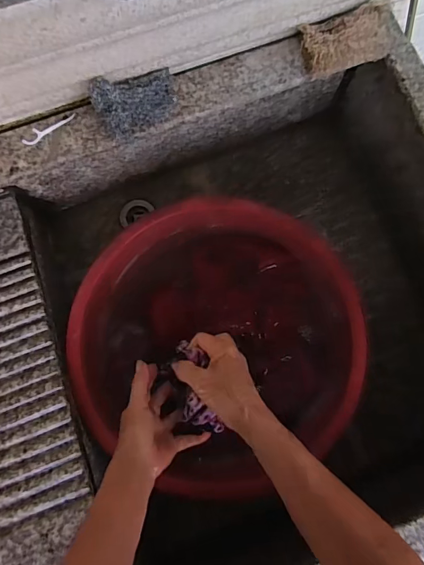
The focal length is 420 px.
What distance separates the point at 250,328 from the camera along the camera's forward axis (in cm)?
59.4

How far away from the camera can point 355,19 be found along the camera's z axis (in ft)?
1.623

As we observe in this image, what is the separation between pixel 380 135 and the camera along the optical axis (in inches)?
24.03

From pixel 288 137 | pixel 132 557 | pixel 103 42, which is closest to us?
pixel 132 557

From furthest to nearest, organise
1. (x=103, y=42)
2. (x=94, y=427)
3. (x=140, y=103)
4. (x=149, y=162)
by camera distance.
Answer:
1. (x=149, y=162)
2. (x=94, y=427)
3. (x=140, y=103)
4. (x=103, y=42)

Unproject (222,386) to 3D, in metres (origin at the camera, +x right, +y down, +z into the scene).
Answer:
(0.010, 0.103, 0.414)

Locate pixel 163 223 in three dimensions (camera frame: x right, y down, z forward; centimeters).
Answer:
(-6.7, -8.2, 58.2)

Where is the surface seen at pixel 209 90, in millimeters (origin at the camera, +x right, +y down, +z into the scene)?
(-3, -234, 511)

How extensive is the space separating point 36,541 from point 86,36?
1.711 feet

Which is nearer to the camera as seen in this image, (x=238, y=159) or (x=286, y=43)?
(x=286, y=43)

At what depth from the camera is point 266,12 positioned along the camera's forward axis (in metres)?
0.472

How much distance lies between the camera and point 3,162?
490 millimetres

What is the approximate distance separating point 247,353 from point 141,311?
0.523ft

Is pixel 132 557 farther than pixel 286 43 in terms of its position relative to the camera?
No

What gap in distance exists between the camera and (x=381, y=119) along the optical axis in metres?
0.596

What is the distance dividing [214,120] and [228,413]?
0.426 m

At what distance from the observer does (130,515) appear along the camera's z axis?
39.9 cm

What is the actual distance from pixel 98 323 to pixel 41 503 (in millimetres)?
216

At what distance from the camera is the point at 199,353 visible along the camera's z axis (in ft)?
1.497

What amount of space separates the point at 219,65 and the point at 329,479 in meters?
0.474

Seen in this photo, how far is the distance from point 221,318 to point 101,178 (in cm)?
29.1

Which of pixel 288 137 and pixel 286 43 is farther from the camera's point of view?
pixel 288 137

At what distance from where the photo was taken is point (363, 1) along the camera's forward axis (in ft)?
1.636
